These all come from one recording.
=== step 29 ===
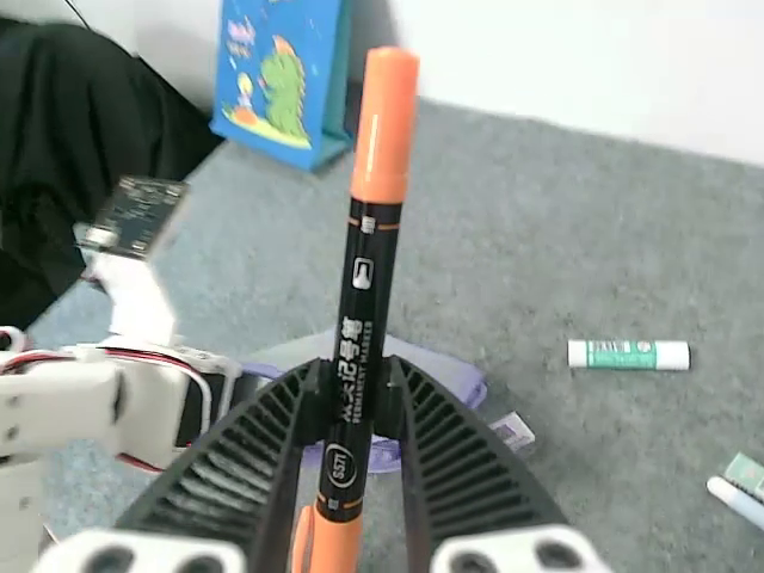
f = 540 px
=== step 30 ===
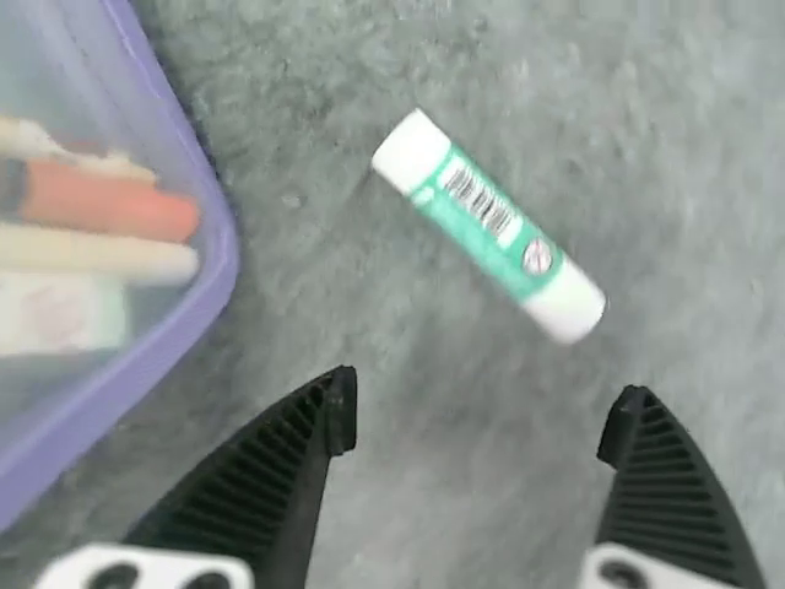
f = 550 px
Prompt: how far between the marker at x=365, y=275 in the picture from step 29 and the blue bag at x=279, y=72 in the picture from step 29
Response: It's about 60.1 cm.

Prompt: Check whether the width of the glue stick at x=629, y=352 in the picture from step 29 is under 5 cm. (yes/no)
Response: yes

